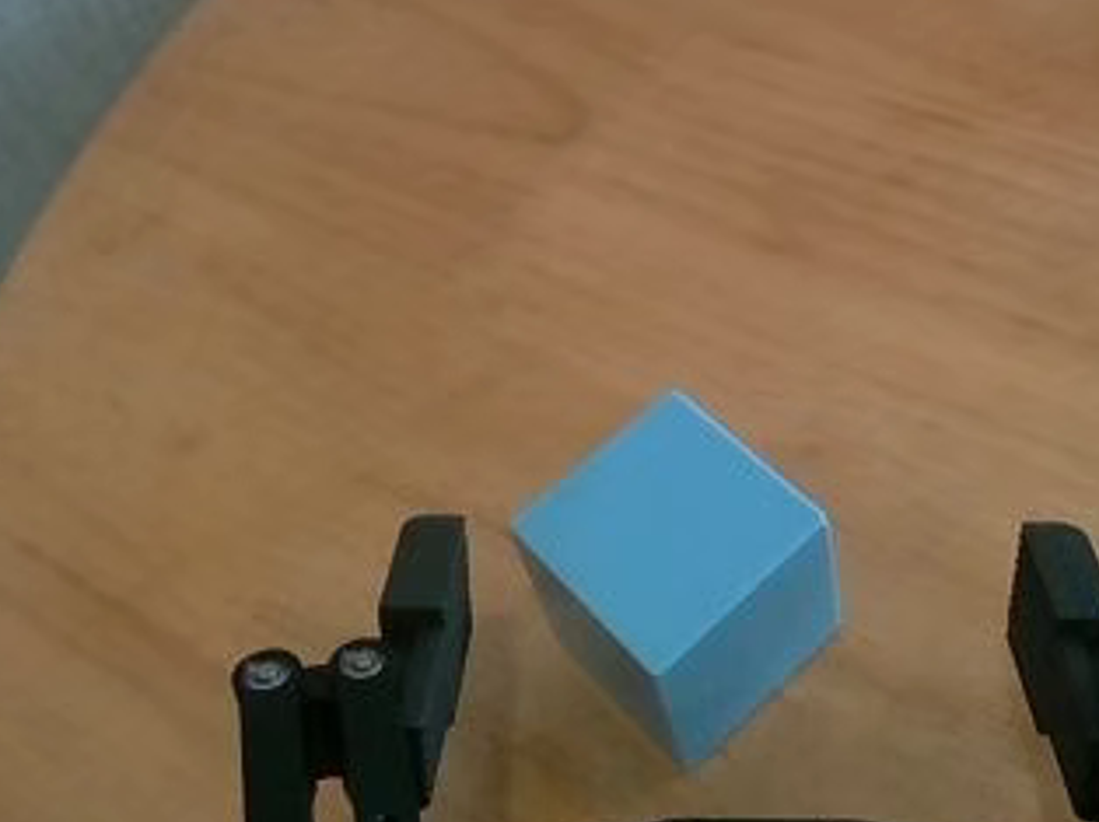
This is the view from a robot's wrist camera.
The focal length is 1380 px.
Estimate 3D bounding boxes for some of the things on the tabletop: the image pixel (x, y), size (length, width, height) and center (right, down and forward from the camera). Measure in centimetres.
blue cube: [687, 575]; [3.2, 3.1, 3.1]; [1.8, 2.5, 18.8] cm

